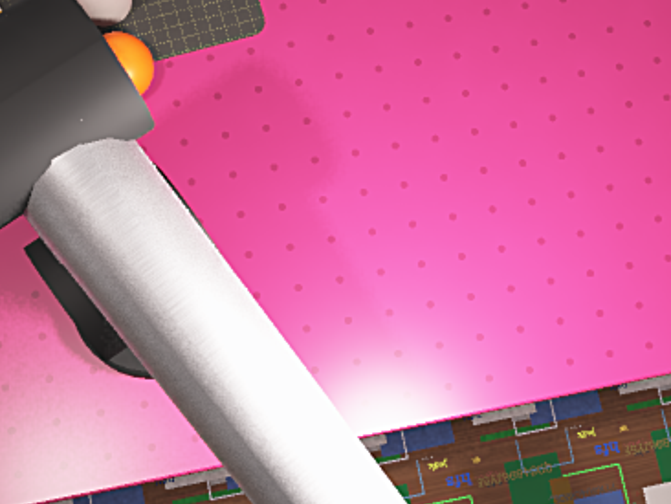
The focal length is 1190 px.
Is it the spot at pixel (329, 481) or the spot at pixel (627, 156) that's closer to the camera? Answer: The spot at pixel (329, 481) is closest.
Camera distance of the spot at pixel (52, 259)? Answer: 86.1 centimetres or so.
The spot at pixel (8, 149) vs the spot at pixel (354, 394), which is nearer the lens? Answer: The spot at pixel (8, 149) is closest.
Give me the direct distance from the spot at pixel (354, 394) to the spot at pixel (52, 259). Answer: Around 34.2 centimetres.
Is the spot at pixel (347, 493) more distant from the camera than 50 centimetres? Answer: yes
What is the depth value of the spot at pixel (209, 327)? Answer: It's about 73.2 centimetres away.
